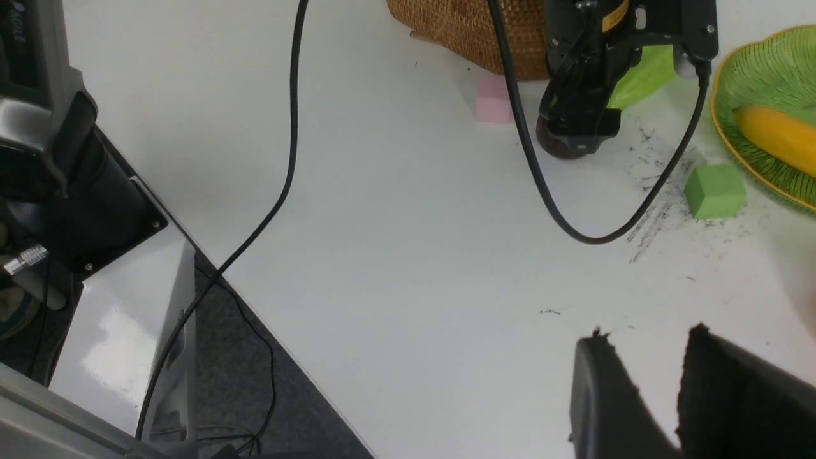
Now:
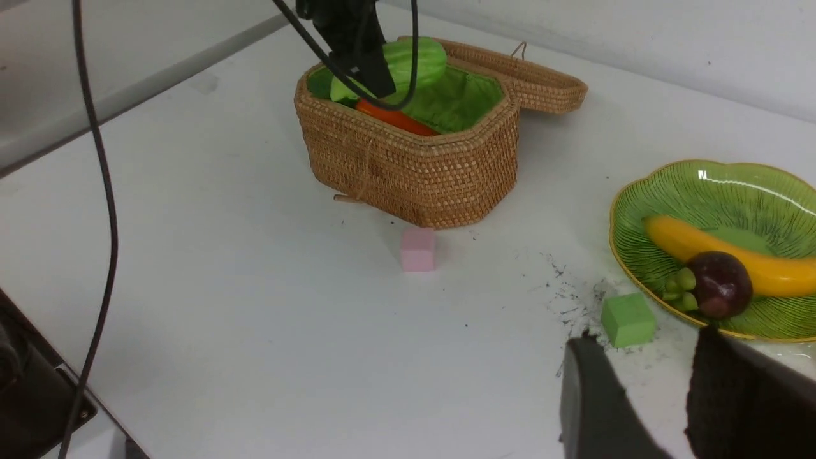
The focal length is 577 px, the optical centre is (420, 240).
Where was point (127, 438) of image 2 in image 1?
[196, 251]
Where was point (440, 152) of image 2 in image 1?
out of view
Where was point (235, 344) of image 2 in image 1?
[303, 176]
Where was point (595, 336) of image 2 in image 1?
[675, 206]
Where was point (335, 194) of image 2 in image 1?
[411, 31]
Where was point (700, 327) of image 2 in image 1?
[792, 207]
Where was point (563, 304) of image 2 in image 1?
[645, 170]
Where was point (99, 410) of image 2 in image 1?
[170, 222]
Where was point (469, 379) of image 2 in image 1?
[535, 234]
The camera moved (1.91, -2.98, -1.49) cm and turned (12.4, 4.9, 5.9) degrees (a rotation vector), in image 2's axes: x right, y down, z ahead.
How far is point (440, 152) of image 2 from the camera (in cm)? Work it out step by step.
In image 1: out of view, so can't triangulate
Depth by eye ≈ 58.7 cm
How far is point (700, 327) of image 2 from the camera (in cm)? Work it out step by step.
In image 1: (792, 207)
Lens distortion: small
Corrected for the turn = (792, 207) rotated by (-12.4, -4.9, -5.9) degrees = (728, 297)
Disparity in y = 297 − 327 = -30 px
Pixels from centre = 297 − 240 = 57 px
Depth = (focal length × move down − pixels from centre × move ahead) ÷ disparity = (577 × (-2.98) − 57 × (-1.49)) ÷ (-30) = (-1719.46 − (-84.93)) ÷ (-30) = -1634.53 ÷ (-30) = 54.5 cm
